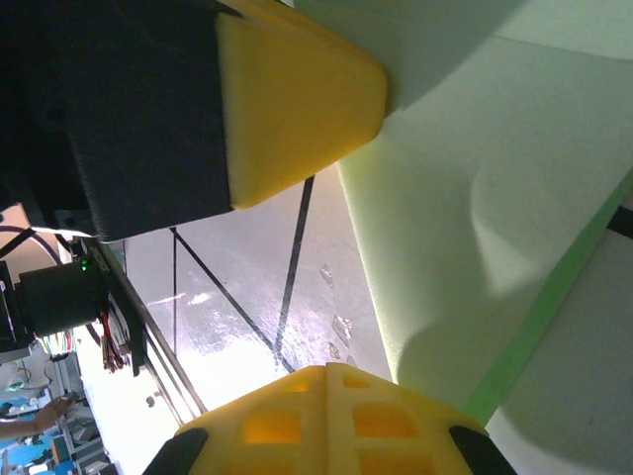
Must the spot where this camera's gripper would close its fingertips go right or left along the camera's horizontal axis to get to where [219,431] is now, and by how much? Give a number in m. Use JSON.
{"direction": "left", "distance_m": 0.018}

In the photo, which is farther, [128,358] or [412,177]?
[128,358]

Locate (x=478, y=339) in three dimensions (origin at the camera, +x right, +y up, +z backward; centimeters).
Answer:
(3.6, -2.2, -8.6)

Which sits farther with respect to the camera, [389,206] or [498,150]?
[389,206]

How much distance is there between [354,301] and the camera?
115 millimetres

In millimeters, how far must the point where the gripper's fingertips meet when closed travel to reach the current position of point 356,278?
32

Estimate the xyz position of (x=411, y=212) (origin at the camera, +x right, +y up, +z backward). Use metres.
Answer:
(0.023, 0.007, -0.092)

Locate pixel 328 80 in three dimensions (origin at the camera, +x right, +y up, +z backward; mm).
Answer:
(2, 31, -74)

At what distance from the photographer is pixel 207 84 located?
0.065 metres

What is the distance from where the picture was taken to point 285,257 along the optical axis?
13.7cm

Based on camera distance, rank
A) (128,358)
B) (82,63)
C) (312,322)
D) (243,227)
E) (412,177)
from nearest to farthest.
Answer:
(82,63) < (412,177) < (312,322) < (243,227) < (128,358)

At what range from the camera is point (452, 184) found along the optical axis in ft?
0.272

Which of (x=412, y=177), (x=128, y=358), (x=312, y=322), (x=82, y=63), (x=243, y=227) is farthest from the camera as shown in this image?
(x=128, y=358)

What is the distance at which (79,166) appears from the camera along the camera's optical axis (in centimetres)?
7.4

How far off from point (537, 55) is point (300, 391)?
0.074 metres

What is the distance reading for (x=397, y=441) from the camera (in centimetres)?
5.9

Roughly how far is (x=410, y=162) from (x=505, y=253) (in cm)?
2.9

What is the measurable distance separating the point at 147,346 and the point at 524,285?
12.48 inches

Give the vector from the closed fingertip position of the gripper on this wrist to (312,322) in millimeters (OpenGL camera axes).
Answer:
(-3, 7, -41)

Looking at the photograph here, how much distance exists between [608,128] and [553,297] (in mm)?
30

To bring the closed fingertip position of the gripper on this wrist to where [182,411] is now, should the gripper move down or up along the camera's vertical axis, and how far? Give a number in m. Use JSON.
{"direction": "down", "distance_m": 0.088}

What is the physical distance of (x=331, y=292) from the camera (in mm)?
122

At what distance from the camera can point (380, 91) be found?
84 millimetres

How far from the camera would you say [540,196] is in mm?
70

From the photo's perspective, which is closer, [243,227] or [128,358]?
[243,227]

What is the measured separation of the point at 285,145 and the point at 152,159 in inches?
0.98

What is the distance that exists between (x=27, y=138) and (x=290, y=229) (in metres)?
0.074
